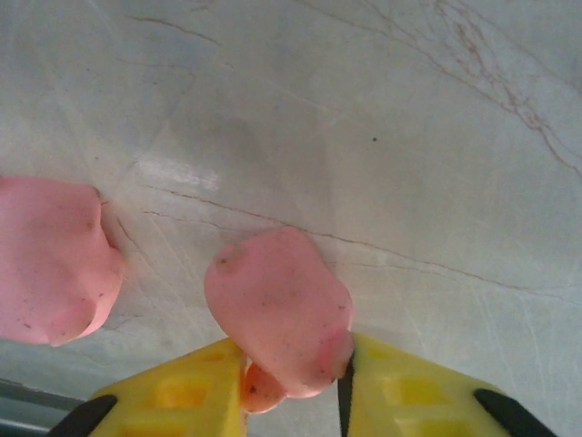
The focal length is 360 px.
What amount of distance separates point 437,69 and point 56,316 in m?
0.099

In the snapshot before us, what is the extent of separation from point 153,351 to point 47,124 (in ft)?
0.246

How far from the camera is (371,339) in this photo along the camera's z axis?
0.085 m

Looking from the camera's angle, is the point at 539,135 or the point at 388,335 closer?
the point at 539,135

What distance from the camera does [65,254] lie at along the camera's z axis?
7.9cm

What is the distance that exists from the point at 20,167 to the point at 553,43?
124mm

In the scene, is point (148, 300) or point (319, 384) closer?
point (319, 384)

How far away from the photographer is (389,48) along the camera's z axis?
0.072 m

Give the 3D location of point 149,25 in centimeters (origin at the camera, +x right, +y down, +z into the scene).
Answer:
(-2.8, -4.0, 7.3)

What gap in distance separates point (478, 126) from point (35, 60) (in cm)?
9.8

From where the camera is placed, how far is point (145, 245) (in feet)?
0.322

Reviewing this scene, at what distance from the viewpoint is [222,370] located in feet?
0.237

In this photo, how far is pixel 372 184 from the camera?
3.34 inches

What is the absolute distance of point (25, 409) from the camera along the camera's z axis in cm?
13.7

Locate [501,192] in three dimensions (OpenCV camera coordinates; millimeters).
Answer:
(50, -6, 83)

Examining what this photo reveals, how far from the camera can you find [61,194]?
81 mm

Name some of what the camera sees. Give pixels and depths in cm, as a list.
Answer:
- held pig (276, 315): 7.8 cm
